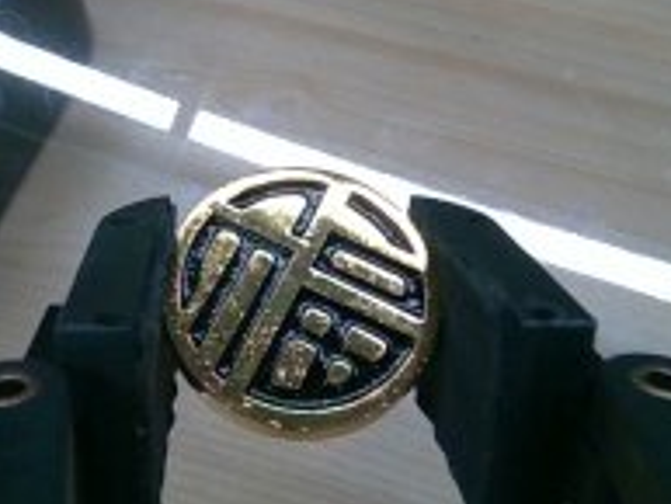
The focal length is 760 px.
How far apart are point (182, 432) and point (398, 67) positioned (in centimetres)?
14.8

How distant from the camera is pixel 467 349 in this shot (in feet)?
0.270

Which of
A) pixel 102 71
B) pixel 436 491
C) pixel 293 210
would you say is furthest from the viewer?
pixel 102 71

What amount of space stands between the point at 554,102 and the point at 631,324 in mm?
82

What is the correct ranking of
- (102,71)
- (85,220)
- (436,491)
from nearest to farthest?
(436,491) → (85,220) → (102,71)

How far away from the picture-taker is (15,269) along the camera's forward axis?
228mm

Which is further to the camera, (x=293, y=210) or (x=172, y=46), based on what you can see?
(x=172, y=46)

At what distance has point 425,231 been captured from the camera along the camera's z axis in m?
0.093

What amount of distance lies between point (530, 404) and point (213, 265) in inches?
1.47

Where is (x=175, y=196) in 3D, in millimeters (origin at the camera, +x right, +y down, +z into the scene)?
(-53, -18, 244)

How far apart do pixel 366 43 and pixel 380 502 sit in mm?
159

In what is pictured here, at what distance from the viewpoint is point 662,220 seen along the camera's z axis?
25.6 cm

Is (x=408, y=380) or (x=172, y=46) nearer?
(x=408, y=380)

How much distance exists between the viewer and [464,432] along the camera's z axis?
3.28 inches

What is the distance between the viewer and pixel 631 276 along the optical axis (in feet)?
0.810

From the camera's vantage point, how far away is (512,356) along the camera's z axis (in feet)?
0.245

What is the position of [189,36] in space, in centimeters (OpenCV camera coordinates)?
(-5.5, -8.1, 27.4)

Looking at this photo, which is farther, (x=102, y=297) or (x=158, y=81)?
(x=158, y=81)

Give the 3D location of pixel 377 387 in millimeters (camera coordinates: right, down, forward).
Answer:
(4, 15, 86)

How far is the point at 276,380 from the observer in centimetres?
8.6

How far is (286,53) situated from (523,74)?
3.33 inches

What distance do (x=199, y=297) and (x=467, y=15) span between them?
231 millimetres

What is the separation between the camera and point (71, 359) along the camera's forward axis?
69 millimetres
